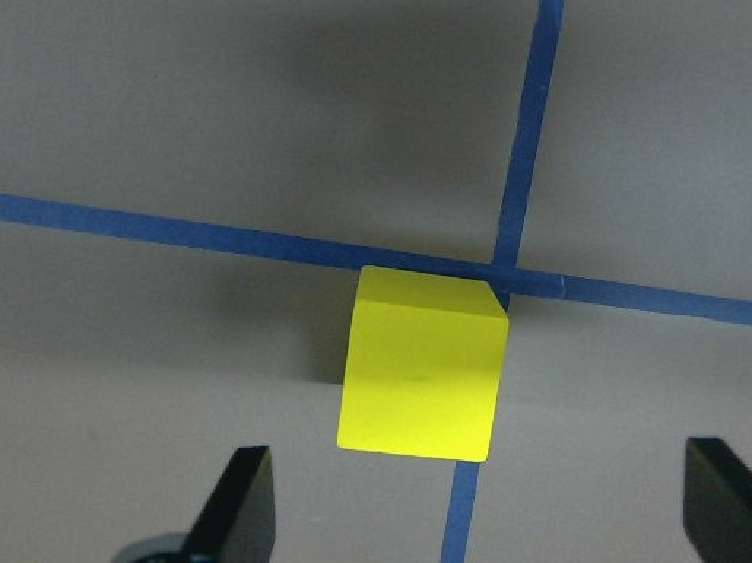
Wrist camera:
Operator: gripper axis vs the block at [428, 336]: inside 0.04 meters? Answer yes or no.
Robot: Yes
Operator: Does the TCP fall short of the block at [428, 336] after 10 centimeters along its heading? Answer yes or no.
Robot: No
